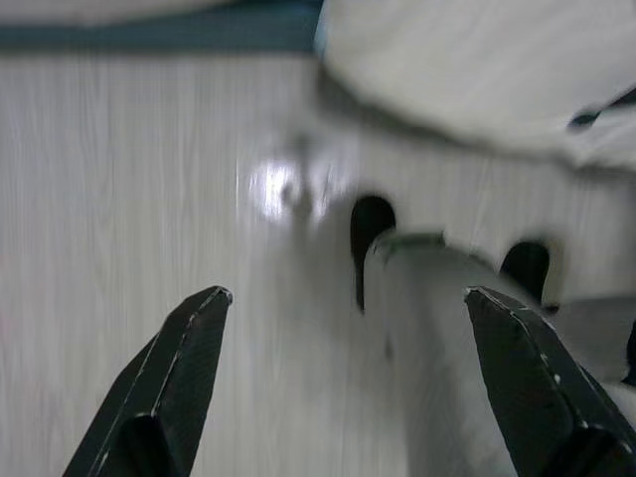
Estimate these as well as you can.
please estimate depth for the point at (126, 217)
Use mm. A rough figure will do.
About 629 mm.

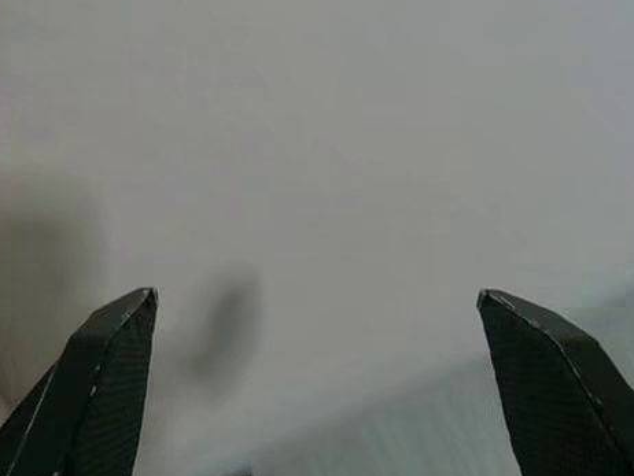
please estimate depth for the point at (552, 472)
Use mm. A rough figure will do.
About 86 mm.

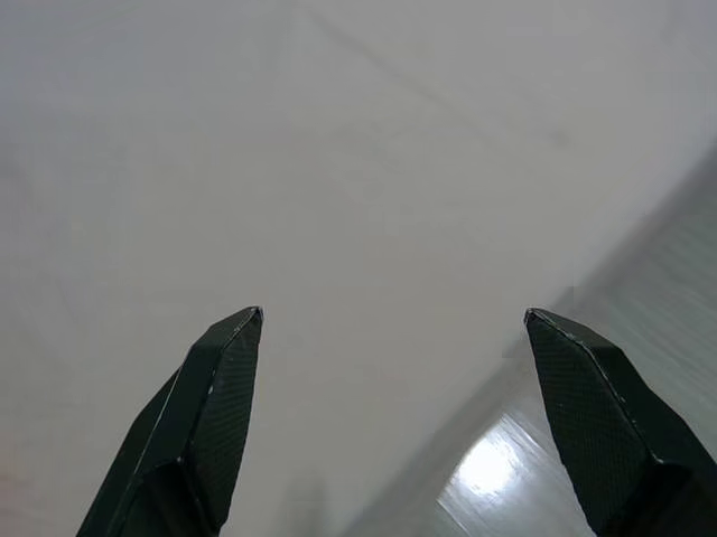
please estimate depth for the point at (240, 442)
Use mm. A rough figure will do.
About 89 mm.

